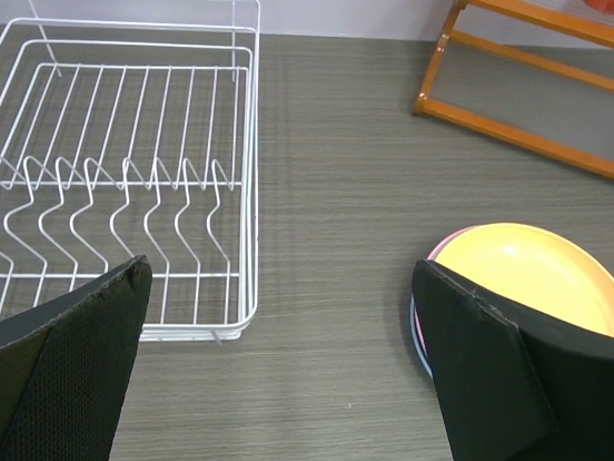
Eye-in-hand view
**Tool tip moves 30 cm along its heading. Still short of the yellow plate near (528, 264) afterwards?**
no

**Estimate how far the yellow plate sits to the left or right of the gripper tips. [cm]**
right 25.1 cm

